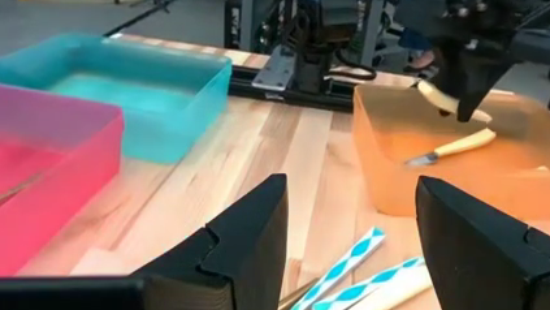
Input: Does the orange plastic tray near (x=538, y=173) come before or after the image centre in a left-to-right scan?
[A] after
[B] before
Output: A
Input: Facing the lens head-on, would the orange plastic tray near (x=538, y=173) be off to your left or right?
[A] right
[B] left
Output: B
